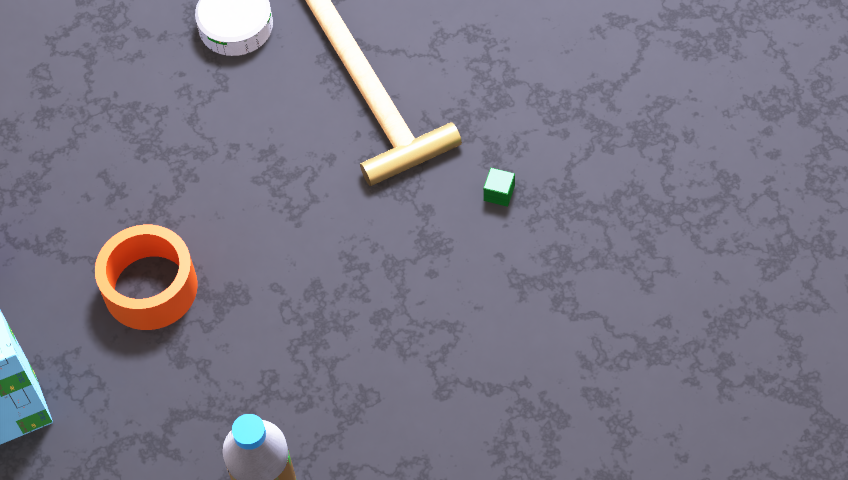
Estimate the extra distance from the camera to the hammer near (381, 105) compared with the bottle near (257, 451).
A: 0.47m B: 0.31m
B
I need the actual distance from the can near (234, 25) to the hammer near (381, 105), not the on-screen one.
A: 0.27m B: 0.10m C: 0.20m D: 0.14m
C
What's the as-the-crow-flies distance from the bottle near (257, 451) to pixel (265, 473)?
0.03m.
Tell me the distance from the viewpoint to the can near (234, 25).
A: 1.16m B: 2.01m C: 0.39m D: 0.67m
B
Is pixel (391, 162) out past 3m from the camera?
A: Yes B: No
B
